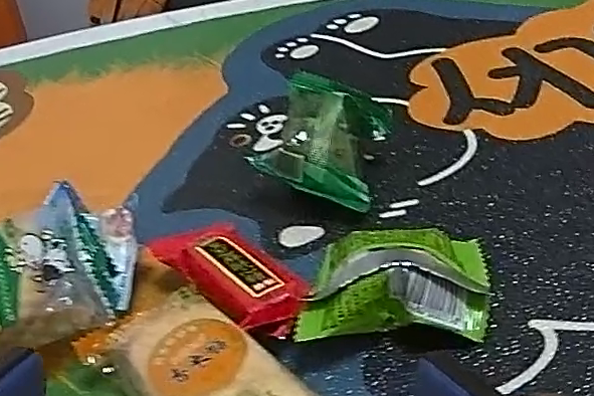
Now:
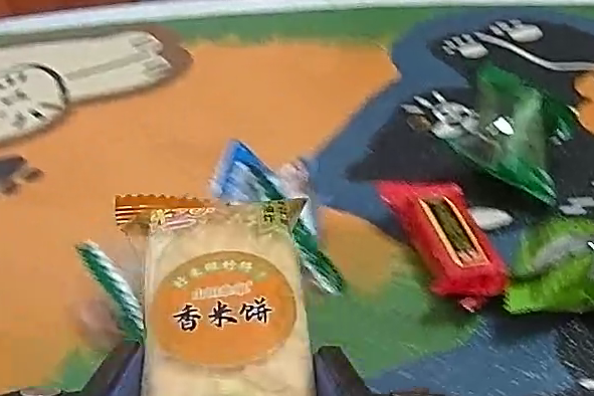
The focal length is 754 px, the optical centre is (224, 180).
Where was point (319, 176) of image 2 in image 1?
[138, 211]
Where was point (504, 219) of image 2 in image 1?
[315, 234]
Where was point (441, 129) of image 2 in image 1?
[261, 143]
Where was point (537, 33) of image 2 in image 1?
[373, 23]
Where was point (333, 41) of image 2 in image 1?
[168, 64]
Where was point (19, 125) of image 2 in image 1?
out of view
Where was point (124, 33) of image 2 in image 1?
out of view
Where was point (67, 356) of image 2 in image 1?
out of view
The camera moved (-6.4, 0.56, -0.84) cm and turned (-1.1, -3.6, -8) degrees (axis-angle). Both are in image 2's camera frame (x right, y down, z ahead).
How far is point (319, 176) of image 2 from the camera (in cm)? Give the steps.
In image 1: (138, 211)
Lens distortion: small
Without the rotation = (138, 211) rotated by (1.1, 3.6, 8) degrees = (183, 188)
Shift in x = 183 - 319 = -136 px
Pixels from centre = 183 - 224 = -41 px
Depth = (focal length × move right - pixels from centre × move ahead) / shift = (754 × (-6.4) - (-41) × (-0.84)) / (-136) = (-4825.6 - 34.44) / (-136) = -4860.04 / (-136) = 35.7 cm
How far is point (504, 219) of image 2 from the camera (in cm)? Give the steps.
In image 1: (315, 234)
Lens distortion: too large to triangulate
Depth by eye ≈ 29.5 cm
